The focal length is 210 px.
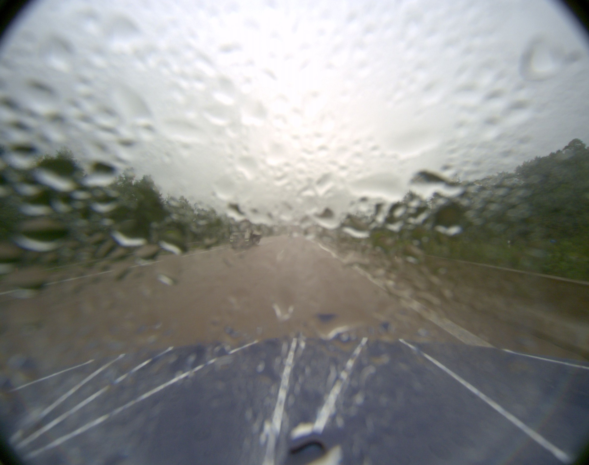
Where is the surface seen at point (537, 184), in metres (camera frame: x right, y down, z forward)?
(51.51, -10.73, 44.01)

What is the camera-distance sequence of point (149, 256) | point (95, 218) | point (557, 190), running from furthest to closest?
point (557, 190) → point (95, 218) → point (149, 256)

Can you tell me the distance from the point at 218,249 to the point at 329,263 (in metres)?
15.8

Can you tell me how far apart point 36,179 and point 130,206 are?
11.6m

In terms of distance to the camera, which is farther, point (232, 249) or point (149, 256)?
point (232, 249)

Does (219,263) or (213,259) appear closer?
(219,263)

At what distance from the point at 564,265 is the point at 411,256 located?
3439 mm

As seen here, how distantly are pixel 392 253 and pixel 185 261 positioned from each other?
39.6 ft

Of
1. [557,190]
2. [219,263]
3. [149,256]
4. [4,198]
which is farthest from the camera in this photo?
[557,190]

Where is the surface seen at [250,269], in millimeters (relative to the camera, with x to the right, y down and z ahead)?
(-2082, 1629, 9625)

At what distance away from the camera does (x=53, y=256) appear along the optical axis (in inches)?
843

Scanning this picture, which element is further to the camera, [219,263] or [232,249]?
[232,249]

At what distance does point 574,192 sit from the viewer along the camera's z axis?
34387 millimetres

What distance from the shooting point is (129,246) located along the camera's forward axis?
36.6 meters

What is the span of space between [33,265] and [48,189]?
27.9ft

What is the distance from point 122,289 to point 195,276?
2.34 metres

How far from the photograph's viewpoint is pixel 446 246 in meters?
5.99

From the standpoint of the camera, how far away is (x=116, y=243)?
113ft

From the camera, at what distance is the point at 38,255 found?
22.4 meters

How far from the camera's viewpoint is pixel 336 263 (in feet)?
34.8

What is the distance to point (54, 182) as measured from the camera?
23743 millimetres

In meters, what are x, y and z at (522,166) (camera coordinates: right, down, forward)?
(62.97, -18.95, 57.48)

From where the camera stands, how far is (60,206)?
23.0 m
